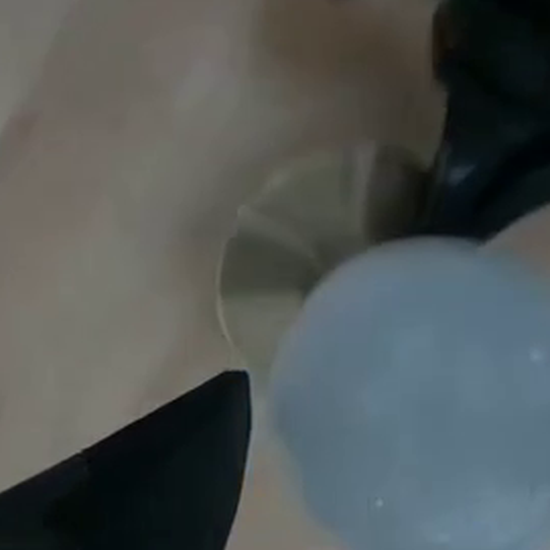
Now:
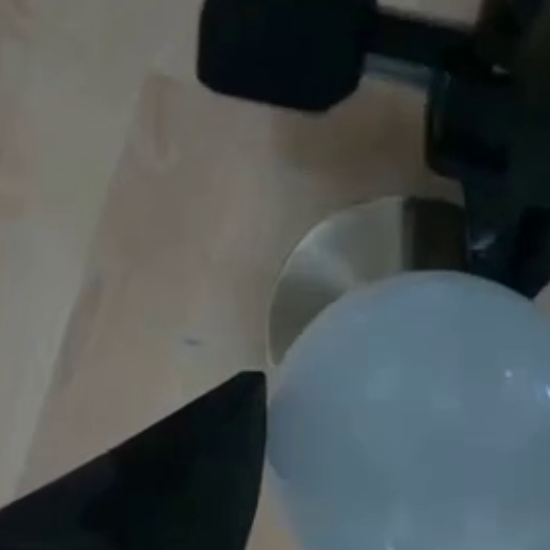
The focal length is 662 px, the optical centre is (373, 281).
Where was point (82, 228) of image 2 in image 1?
[18, 58]
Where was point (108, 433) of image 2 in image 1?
[1, 290]
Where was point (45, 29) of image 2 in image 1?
out of view
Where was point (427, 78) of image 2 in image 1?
out of view
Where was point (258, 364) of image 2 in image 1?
[183, 254]
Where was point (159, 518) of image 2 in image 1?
on the gripper
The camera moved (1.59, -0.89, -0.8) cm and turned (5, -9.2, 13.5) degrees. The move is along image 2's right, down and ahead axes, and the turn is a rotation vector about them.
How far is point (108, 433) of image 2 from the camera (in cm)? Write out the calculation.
Match in image 1: (1, 290)
Lens distortion: small
With the camera's turn undone = (1, 290) rotated by (-5, 9.2, -13.5) degrees = (144, 414)
Disparity in x = 144 - 108 = 36 px
Pixels from centre = 144 - 373 = -229 px
Depth = (focal length * move right - pixels from centre * move ahead) / disparity = (662 * 1.59 - (-229) * (-0.8)) / 36 = (1052.58 - 183.2) / 36 = 869.38 / 36 = 24.1 cm
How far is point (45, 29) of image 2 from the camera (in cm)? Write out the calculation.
Match in image 1: out of view, so can't triangulate
Depth by eye ~ 23.9 cm
